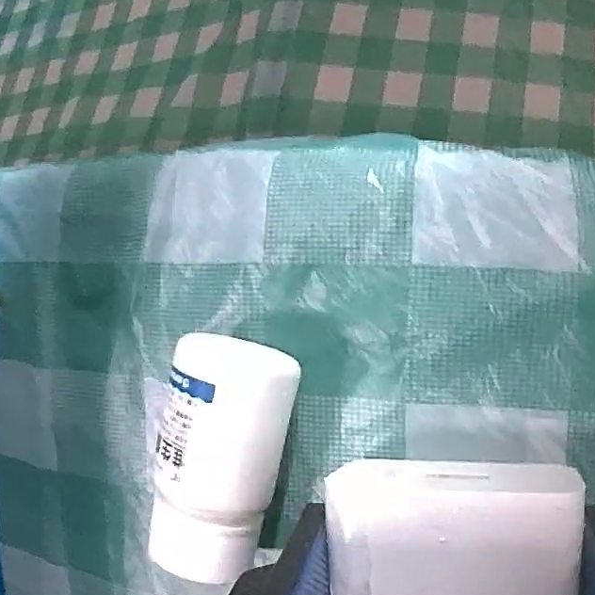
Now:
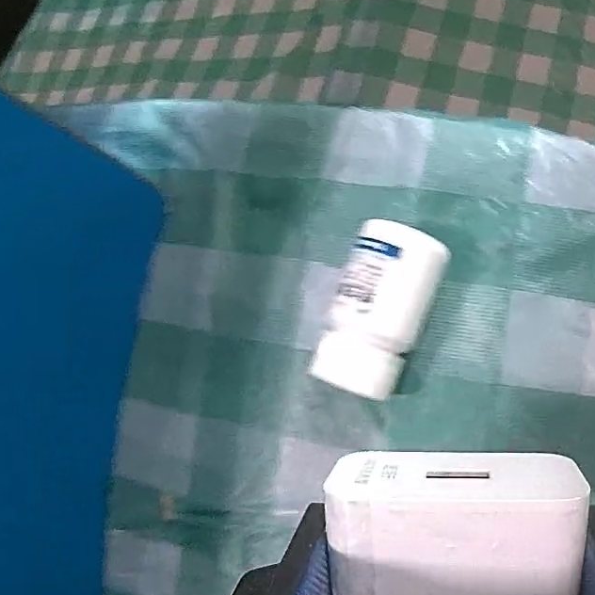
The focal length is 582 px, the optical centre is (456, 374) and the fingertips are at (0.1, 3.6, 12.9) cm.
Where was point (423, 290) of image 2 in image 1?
[262, 434]
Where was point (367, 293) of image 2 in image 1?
[178, 453]
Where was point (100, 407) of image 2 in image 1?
out of view
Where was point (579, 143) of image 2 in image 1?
[492, 158]
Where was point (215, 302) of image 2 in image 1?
[59, 435]
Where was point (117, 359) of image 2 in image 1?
out of view
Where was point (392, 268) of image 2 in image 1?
[204, 417]
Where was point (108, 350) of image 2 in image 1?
out of view
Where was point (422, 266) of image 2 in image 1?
[254, 404]
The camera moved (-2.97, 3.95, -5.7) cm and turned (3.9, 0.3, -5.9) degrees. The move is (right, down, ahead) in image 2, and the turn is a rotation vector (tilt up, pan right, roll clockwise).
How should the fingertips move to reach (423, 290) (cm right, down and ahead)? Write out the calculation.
Same point in image 1: (262, 434)
Lens distortion: small
Without the rotation = (262, 434) rotated by (-3.9, -0.3, 5.9) degrees = (250, 454)
Shift in x = 250 - 423 = -173 px
Pixels from centre = 250 - 456 = -206 px
Depth = (focal length * move right - pixels from centre * move ahead) / shift = (582 * (-2.97) - (-206) * (-5.7)) / (-173) = (-1728.54 - 1174.2) / (-173) = -2902.74 / (-173) = 16.8 cm
Right of the camera = (x - centre x) * depth / focal length = (423 - 456) * 16.8 / 582 = -1.0 cm
Down from the camera = (y - centre y) * depth / focal length = (290 - 374) * 16.8 / 582 = -2.4 cm
Offset = (right, down, depth) - fingertips = (-1.0, -2.4, 16.8) - (0.1, 3.6, 12.9) = (-1.1, -6.0, 3.9) cm
If I closed now, would that point be between the fingertips? no
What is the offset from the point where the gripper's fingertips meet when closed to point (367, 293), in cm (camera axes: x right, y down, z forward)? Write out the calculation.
Same point in image 1: (178, 453)
Lens distortion: noticeable, but triangulation still works here
Without the rotation = (178, 453) rotated by (-3.9, -0.3, 5.9) degrees = (163, 464)
Shift in x = 163 - 367 = -204 px
Pixels from centre = 163 - 456 = -293 px
Depth = (focal length * move right - pixels from centre * move ahead) / shift = (582 * (-2.97) - (-293) * (-5.7)) / (-204) = (-1728.54 - 1670.1) / (-204) = -3398.64 / (-204) = 16.7 cm
Right of the camera = (x - centre x) * depth / focal length = (367 - 456) * 16.7 / 582 = -2.6 cm
Down from the camera = (y - centre y) * depth / focal length = (293 - 374) * 16.7 / 582 = -2.3 cm
Offset = (right, down, depth) - fingertips = (-2.6, -2.3, 16.7) - (0.1, 3.6, 12.9) = (-2.7, -5.9, 3.8) cm
If I closed now, would that point be between the fingertips? no
